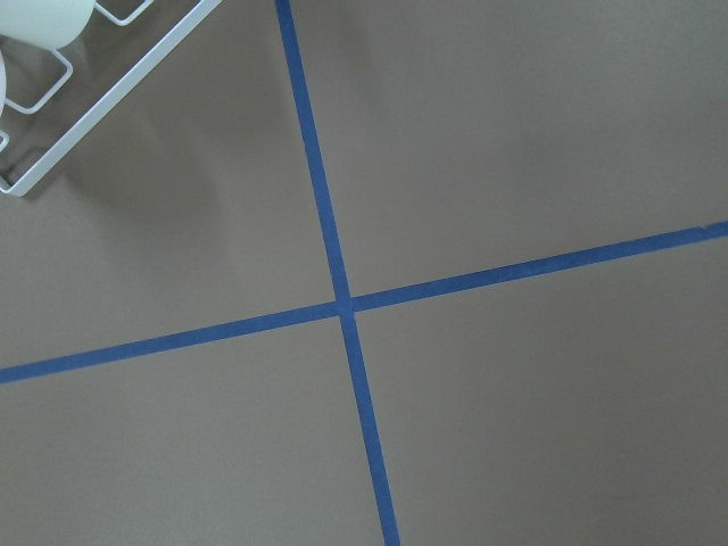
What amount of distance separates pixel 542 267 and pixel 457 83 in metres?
0.133

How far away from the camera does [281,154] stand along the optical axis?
356 mm

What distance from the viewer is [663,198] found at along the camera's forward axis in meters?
0.340

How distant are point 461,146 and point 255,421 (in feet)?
0.752

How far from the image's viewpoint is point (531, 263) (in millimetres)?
345

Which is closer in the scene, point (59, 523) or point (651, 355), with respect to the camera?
point (651, 355)

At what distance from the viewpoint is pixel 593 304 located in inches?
13.46

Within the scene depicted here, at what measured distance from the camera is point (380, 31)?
35.1 centimetres

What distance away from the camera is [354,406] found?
0.353 meters

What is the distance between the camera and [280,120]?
14.04 inches

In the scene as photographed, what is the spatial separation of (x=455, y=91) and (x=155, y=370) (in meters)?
0.275

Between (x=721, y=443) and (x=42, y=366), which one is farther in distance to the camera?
(x=42, y=366)

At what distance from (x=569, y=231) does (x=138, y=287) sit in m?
0.291

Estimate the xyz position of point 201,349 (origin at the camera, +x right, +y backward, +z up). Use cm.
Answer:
(-11.0, -35.9, -5.0)

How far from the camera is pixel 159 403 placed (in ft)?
1.187

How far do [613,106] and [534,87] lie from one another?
0.172 feet

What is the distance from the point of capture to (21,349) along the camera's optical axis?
36.7 cm

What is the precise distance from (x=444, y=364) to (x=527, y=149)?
15.1 centimetres

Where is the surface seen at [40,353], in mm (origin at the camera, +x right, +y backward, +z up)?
(-225, -367, -54)

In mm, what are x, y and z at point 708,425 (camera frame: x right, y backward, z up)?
(220, -337, -96)
